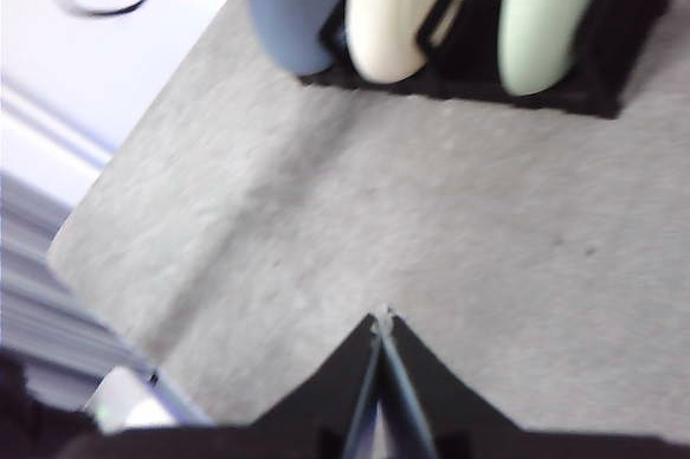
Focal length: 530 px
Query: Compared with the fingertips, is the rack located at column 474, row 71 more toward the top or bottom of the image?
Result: Top
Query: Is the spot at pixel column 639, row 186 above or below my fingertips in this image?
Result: Above
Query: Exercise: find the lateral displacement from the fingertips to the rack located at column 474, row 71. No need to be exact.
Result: Right by 8 cm
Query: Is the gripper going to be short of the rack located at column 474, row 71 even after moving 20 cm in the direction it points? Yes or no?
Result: Yes
